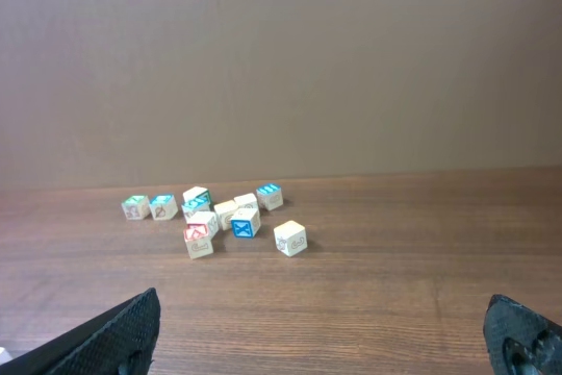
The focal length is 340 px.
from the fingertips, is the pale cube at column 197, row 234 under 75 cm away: yes
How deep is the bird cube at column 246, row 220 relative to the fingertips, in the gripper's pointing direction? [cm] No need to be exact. 32 cm
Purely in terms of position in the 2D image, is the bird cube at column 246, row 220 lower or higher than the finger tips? higher
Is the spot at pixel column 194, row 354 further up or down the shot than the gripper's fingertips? down
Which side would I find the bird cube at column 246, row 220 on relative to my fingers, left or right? left
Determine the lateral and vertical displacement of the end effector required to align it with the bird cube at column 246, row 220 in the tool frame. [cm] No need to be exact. left 11 cm, then down 16 cm
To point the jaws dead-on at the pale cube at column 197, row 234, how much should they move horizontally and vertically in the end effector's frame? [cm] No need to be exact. left 16 cm, then down 17 cm
